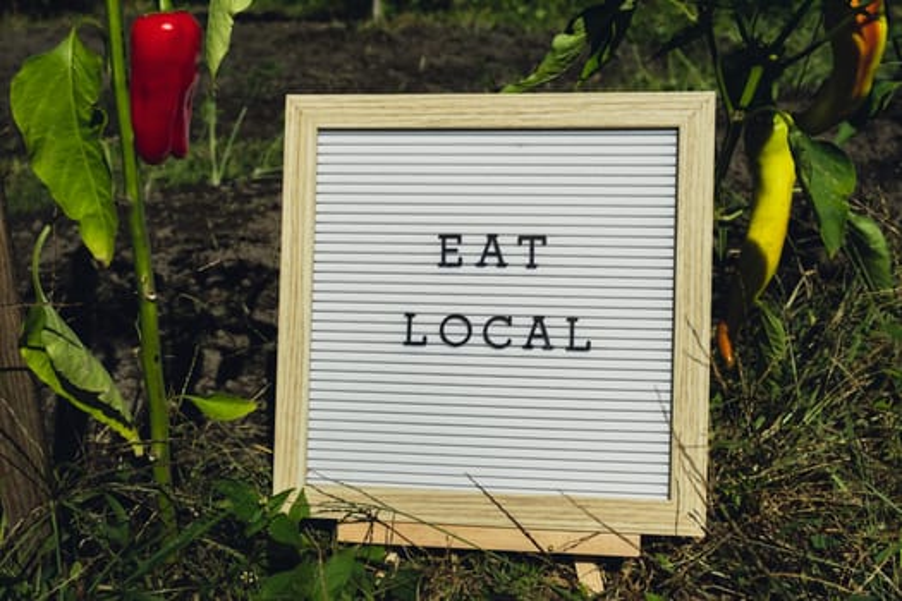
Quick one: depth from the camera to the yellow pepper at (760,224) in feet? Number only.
4.6
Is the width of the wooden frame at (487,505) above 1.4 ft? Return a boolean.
false
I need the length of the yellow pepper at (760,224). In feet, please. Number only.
0.6
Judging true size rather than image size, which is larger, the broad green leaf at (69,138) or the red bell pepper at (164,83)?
broad green leaf
